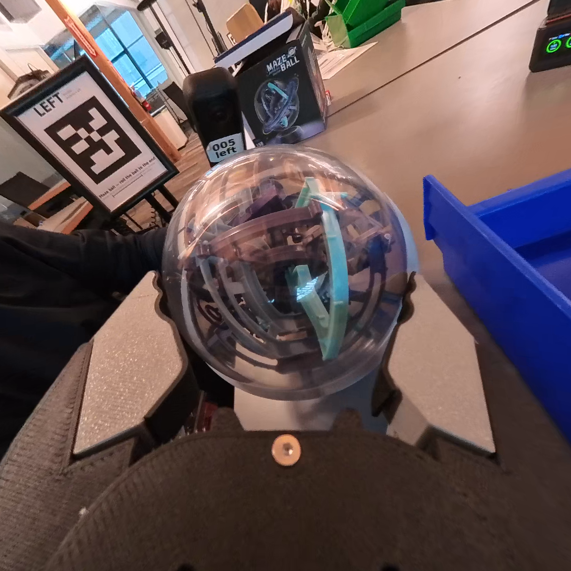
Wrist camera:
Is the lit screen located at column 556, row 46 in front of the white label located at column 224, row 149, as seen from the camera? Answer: no
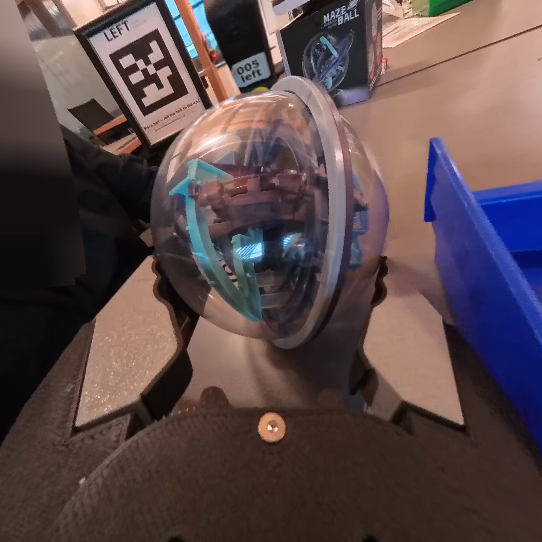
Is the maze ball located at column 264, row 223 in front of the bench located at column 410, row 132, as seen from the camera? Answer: yes
